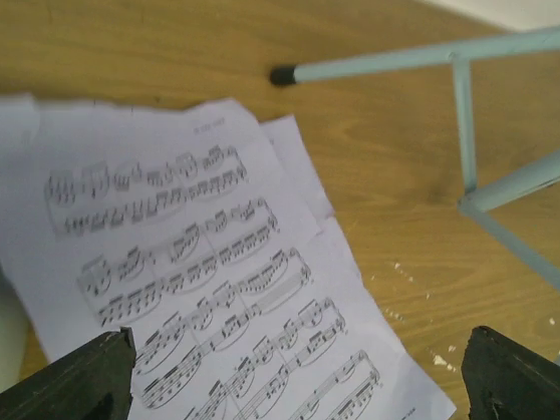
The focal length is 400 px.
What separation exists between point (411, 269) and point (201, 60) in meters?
0.26

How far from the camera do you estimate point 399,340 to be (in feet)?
1.03

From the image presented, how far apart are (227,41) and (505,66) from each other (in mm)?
429

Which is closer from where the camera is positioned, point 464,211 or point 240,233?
point 240,233

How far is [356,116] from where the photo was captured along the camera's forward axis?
1.278 feet

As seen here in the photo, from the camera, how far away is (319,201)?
0.33m

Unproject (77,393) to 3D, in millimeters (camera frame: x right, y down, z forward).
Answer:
(-37, 34, 73)

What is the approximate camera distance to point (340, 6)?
44.5 centimetres

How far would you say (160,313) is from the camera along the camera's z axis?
0.25m

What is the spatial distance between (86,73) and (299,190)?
0.589 ft

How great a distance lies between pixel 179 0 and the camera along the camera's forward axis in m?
0.35

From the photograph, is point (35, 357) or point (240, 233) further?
point (240, 233)

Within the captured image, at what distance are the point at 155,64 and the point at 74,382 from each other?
0.29 m

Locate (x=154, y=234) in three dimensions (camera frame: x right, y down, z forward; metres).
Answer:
(-0.084, 0.016, 0.267)

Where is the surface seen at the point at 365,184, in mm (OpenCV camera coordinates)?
(79, -23, 361)

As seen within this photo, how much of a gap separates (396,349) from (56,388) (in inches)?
11.24

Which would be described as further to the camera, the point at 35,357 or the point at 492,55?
the point at 492,55

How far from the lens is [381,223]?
1.156 feet

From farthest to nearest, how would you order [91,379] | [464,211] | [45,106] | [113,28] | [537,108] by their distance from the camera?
[537,108] → [464,211] → [113,28] → [45,106] → [91,379]

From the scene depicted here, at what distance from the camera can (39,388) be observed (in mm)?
67

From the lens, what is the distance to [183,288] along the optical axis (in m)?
0.26

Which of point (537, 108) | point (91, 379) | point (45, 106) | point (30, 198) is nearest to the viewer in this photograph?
point (91, 379)
